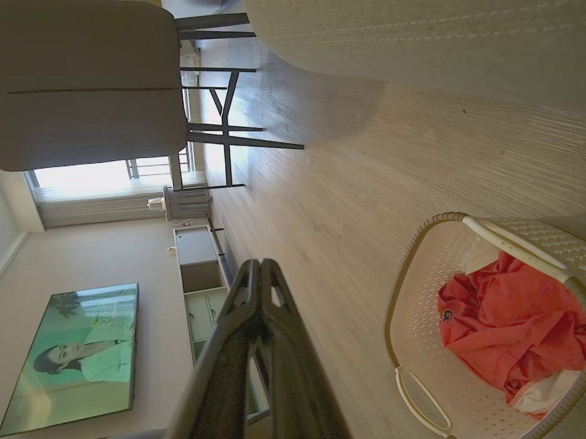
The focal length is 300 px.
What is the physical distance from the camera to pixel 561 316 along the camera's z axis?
1.170ft

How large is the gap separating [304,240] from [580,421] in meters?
0.890

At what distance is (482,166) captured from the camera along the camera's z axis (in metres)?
0.504

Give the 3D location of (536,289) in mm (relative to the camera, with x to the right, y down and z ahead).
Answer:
(286, 83, 384)

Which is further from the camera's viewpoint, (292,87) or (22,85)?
(292,87)

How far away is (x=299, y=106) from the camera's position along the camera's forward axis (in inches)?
43.40

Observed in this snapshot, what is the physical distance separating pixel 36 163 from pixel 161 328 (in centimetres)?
204.8

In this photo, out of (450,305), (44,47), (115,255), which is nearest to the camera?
(450,305)

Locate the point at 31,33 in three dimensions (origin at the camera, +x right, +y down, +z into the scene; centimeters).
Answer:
(-60.7, -43.6, 61.5)

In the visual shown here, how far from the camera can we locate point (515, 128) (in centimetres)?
45.0

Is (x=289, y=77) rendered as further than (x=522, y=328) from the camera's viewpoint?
Yes

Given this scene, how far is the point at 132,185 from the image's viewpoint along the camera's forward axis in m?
3.817

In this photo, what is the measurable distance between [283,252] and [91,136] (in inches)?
37.13

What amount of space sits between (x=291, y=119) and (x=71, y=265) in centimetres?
312.4

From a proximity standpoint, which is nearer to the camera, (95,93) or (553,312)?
(553,312)

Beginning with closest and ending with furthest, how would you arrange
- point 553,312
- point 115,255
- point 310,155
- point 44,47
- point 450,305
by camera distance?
point 553,312, point 450,305, point 44,47, point 310,155, point 115,255

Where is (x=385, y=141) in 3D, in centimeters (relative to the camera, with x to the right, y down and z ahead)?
(20.7, -17.6, 70.8)

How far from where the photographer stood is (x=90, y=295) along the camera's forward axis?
8.496ft

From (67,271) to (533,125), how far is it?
3.735 metres

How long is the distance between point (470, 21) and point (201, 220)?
4.024 metres

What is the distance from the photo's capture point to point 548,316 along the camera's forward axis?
36.8 centimetres

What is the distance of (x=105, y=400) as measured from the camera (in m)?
1.843

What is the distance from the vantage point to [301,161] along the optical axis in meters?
1.142
